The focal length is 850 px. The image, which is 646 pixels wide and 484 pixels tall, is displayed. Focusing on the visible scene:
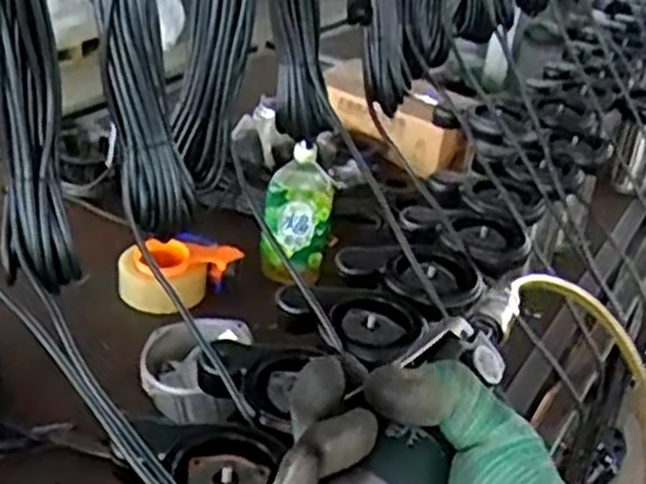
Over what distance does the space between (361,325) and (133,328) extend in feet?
1.27

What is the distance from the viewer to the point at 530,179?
117.7 cm

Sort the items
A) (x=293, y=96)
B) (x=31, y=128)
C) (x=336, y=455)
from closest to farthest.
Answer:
1. (x=336, y=455)
2. (x=31, y=128)
3. (x=293, y=96)

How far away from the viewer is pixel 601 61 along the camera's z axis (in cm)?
156.3

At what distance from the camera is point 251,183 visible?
139.0 centimetres

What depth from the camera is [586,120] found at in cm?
144.1

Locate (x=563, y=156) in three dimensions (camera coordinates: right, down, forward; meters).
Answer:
(0.348, -0.124, 1.246)

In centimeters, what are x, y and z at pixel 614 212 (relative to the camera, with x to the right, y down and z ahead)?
(50.3, -5.1, 149.1)

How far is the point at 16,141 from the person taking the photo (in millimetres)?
603

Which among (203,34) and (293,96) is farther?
(293,96)

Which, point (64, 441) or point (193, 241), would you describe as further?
point (193, 241)

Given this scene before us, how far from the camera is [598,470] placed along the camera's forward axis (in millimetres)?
1633

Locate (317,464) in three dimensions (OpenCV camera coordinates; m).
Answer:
(-0.002, 0.080, 0.305)

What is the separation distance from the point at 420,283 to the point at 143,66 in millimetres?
401

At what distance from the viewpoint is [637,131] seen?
1.42 meters

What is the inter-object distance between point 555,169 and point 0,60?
83.7 centimetres

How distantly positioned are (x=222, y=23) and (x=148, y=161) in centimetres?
15.4

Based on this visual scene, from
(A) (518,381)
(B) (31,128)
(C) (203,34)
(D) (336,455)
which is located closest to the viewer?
(D) (336,455)

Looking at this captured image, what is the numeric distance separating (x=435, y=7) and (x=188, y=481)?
675 mm

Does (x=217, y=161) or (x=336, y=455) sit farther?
(x=217, y=161)

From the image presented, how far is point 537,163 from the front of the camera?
122.0 centimetres

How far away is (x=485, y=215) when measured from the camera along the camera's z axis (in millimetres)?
1125

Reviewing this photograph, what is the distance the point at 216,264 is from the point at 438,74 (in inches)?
28.60
